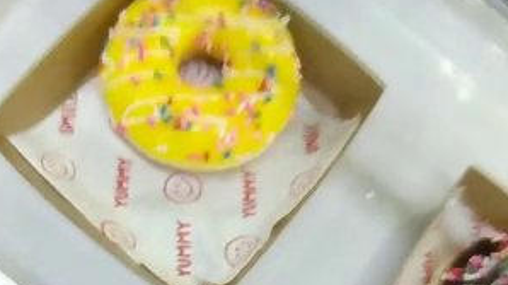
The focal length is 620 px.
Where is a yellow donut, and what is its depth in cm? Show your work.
Position in the image: (186, 127)
Endpoints: (101, 75), (299, 75)
Span in pixels = 299 − 101 = 198 px
True span ≈ 9.1 cm
Distance = focal length × true span / span in pixels = 620 × 9.1 / 198 = 28.5 cm
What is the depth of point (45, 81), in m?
0.28
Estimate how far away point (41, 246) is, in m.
0.28
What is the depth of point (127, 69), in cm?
27.1
